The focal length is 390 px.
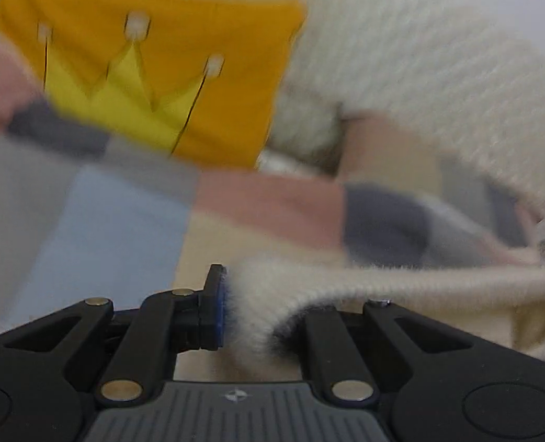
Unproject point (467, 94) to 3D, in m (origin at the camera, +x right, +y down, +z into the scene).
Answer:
(0.409, -0.250, 0.714)

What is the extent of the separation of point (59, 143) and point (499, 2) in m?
0.92

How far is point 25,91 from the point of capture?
476mm

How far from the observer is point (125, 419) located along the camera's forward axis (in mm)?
54

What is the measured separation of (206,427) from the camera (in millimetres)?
55

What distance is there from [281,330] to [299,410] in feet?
0.15

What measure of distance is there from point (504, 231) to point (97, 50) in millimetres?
818

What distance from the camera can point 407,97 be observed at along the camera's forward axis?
2.395ft

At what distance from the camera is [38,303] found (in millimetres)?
349

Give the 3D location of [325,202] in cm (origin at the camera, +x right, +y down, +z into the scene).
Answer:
(8.4, -2.9, 62.7)

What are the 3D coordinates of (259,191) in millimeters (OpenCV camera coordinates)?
(-21, -47, 621)

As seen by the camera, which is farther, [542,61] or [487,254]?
[542,61]

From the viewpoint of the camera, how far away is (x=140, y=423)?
54 mm

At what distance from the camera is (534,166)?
0.77 metres

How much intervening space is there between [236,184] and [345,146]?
286 mm

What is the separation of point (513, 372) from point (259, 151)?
0.60 metres

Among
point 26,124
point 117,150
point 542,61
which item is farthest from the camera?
point 542,61

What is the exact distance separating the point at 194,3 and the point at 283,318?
2.063ft

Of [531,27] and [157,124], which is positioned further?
[531,27]

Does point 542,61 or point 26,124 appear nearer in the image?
point 26,124

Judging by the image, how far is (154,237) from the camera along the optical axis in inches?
18.12

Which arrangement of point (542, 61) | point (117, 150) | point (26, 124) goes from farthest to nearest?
point (542, 61), point (117, 150), point (26, 124)

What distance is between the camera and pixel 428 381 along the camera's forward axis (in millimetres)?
64
